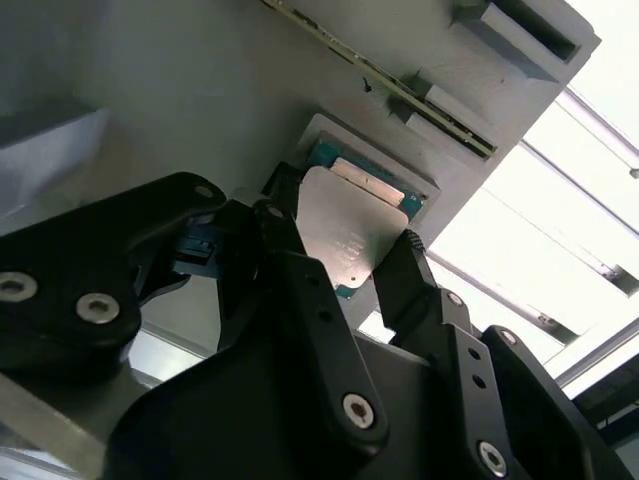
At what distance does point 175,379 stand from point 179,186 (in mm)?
55

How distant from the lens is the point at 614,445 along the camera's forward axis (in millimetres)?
1026

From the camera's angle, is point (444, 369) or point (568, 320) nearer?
point (444, 369)

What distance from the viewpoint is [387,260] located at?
0.15m

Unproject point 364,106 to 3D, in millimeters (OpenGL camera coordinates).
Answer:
(18, 49, -149)

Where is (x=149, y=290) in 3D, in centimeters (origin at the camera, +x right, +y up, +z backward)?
(-4.2, -1.3, -9.8)

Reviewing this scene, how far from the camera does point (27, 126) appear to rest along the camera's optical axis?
11.9cm

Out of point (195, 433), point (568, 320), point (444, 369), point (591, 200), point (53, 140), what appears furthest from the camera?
point (568, 320)

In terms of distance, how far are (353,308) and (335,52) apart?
0.11 m

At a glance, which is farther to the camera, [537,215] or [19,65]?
[537,215]

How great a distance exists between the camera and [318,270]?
9.5 cm

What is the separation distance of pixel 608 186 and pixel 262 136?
0.15m

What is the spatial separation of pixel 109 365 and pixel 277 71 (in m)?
0.12

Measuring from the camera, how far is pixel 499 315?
0.20m

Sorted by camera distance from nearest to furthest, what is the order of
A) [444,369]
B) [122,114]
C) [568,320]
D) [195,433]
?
1. [195,433]
2. [444,369]
3. [122,114]
4. [568,320]

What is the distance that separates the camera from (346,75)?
0.14 metres

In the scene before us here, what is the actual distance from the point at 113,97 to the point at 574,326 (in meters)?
0.24

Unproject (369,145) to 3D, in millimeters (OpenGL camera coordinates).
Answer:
(19, 33, -145)

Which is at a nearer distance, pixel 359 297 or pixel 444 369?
pixel 444 369

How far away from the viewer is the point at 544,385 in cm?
9.8

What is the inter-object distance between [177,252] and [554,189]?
0.16 m

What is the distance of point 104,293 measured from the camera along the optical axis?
0.07 meters

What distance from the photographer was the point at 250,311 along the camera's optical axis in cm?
9.4
